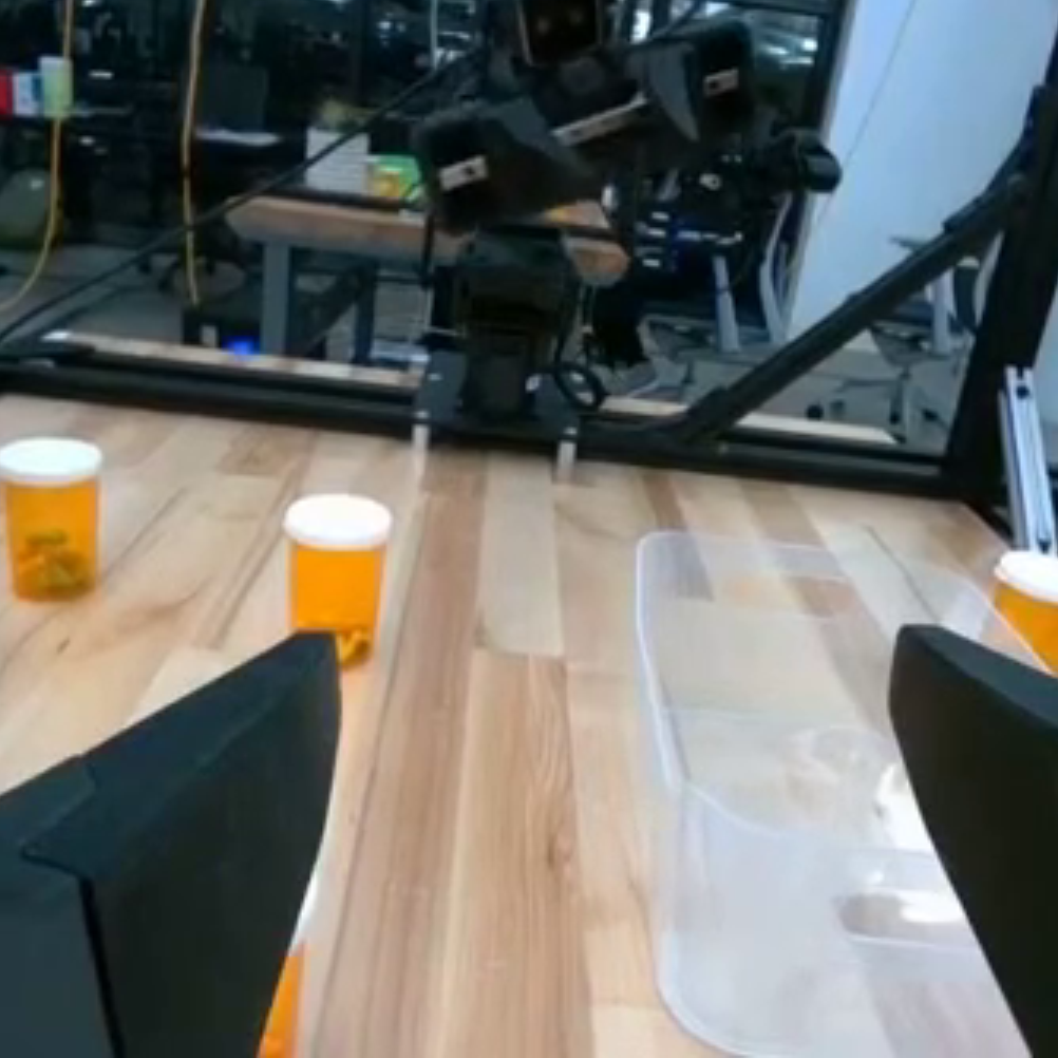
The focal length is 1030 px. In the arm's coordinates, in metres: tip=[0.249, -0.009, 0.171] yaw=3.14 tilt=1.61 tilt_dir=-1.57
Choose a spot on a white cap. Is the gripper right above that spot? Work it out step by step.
White cap: pixel (331, 521)
Going straight down, the gripper lands: below the image
Offset right in the image: about -0.088 m
Offset up in the image: about 0.337 m
Image right, in the arm's axes = (cos(yaw), sin(yaw)) = (cos(3.14), sin(3.14)) = (-1.000, 0.002)
Image up, in the arm's axes = (-sin(yaw), cos(yaw)) = (-0.002, -1.000)
Move = offset right * image right + offset up * image up = -0.088 * (-1.000, 0.002) + 0.337 * (-0.002, -1.000) = (0.087, -0.337) m
Goal = tip + move = (0.249, -0.009) + (0.087, -0.337) = (0.336, -0.346) m
Length of the move = sqrt(0.087^2 + (-0.337)^2) = 0.348 m
Lined up (within 0.02 m)? 0.348 >= 0.02, so no
